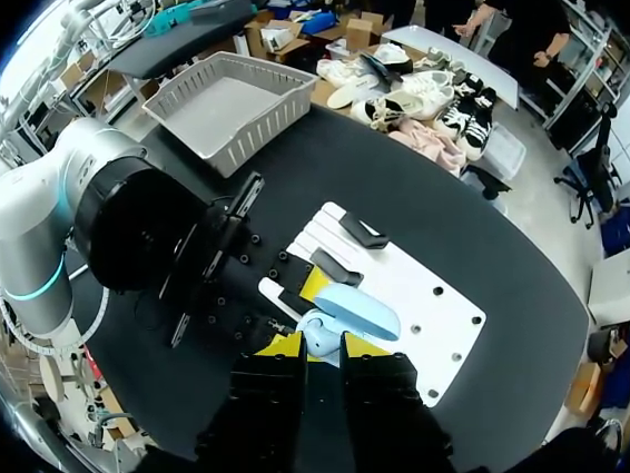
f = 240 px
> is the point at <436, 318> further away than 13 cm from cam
Yes
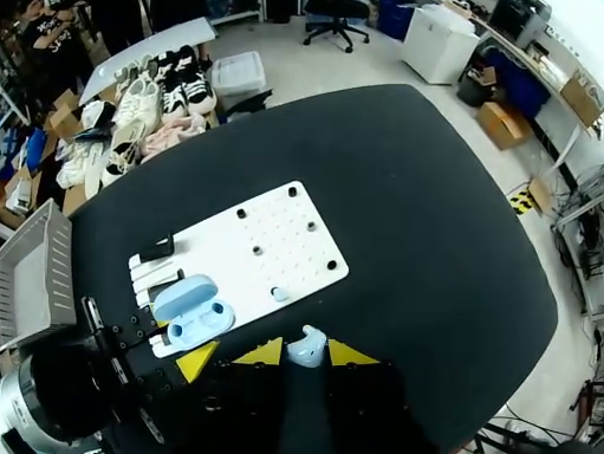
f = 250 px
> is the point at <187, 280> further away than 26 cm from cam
No
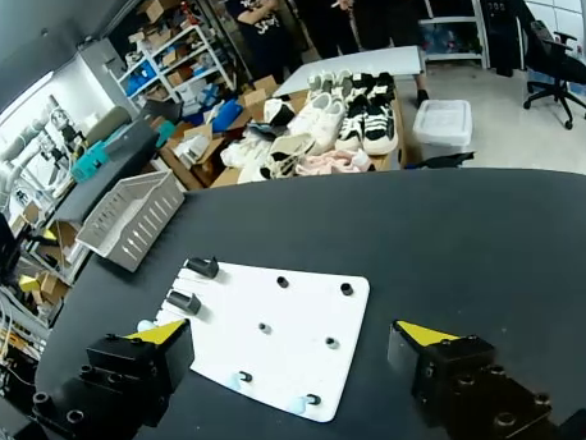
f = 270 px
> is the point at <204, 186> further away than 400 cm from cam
No
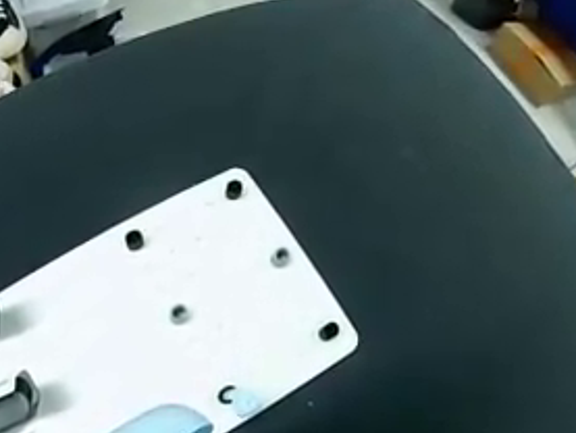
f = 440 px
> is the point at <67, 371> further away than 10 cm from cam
Yes
